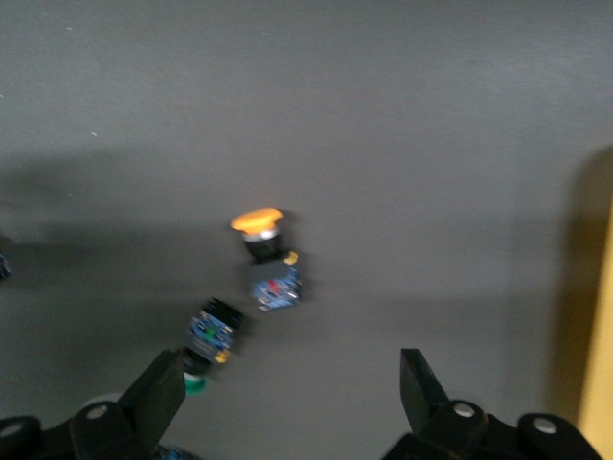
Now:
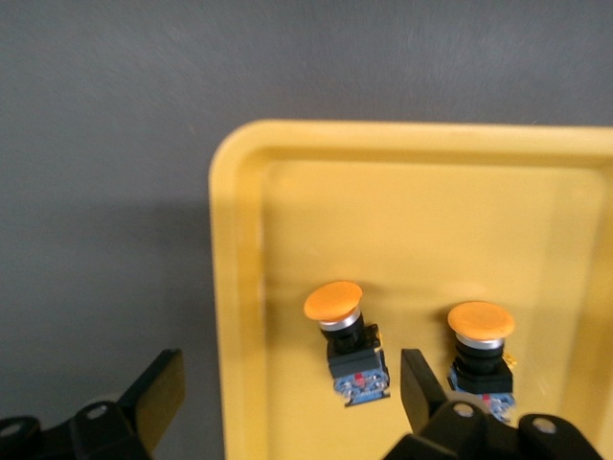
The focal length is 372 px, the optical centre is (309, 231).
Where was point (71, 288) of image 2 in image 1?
[418, 285]
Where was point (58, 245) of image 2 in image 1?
[414, 247]
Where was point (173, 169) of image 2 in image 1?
[537, 174]
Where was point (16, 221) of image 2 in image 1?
[377, 227]
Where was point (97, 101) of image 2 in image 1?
[476, 119]
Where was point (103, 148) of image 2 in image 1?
[474, 159]
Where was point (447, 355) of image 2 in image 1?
out of view
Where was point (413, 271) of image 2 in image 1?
out of view
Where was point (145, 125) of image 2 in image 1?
[516, 138]
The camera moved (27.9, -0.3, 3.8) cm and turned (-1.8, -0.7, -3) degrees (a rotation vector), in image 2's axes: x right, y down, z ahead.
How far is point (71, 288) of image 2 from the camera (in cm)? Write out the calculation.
Match in image 1: (418, 285)
Lens distortion: small
Corrected for the turn = (418, 285) rotated by (1.8, 0.7, 3) degrees = (420, 279)
Parallax in x = 420 - 71 = 349 px
Pixels from centre = 420 - 309 = 111 px
Depth = (focal length * move right - pixels from centre * move ahead) / parallax = (372 * 27.9 - 111 * 3.8) / 349 = (10378.8 - 421.8) / 349 = 9957 / 349 = 28.5 cm
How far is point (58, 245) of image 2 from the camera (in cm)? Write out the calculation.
Match in image 1: (414, 247)
Lens distortion: small
Corrected for the turn = (414, 247) rotated by (1.8, 0.7, 3) degrees = (418, 241)
Parallax in x = 418 - 58 = 360 px
Pixels from centre = 418 - 309 = 109 px
Depth = (focal length * move right - pixels from centre * move ahead) / parallax = (372 * 27.9 - 109 * 3.8) / 360 = (10378.8 - 414.2) / 360 = 9964.6 / 360 = 27.7 cm
